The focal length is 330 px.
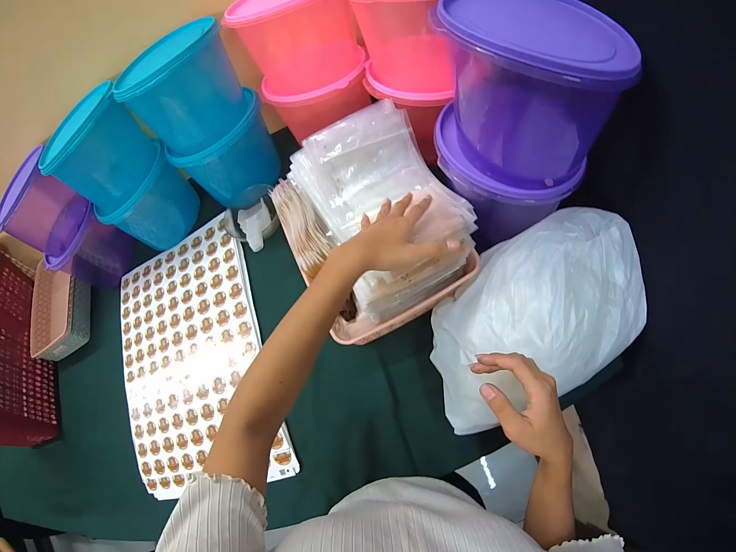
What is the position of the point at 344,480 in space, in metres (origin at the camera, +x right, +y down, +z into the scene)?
(-0.036, 0.303, 0.424)

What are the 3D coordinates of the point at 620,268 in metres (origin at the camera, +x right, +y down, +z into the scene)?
(0.319, -0.011, 0.330)

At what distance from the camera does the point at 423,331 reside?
1.579 feet

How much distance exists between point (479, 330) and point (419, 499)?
199mm

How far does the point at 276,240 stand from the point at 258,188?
12.4cm

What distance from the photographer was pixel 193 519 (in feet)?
0.55

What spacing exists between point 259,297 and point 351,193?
25.1cm

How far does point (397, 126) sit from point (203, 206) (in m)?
0.48

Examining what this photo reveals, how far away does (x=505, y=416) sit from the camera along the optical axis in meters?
0.25

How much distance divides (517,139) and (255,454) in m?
0.41

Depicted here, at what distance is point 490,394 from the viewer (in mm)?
261

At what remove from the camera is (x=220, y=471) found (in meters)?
0.22

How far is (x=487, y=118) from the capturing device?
1.016 ft

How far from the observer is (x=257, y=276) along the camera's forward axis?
576 mm

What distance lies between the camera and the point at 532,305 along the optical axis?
0.32 m

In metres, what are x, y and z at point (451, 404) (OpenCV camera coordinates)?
(0.100, 0.155, 0.371)

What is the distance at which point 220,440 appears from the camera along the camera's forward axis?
244mm

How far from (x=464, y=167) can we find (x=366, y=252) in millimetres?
166
